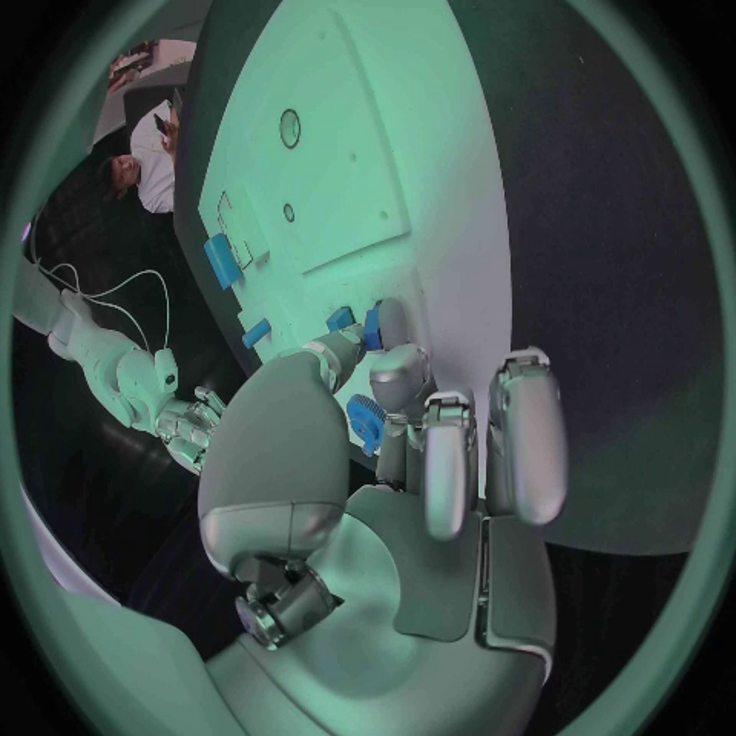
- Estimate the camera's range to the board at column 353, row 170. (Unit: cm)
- ~9.7 centimetres
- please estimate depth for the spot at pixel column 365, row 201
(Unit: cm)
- ~10.4 centimetres
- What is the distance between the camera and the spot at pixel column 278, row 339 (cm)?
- ~26.2 centimetres
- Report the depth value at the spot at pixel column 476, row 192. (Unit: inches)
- ~3.1 inches
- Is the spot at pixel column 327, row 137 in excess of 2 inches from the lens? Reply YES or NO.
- YES
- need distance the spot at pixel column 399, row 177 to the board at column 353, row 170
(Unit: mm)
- ~26 millimetres
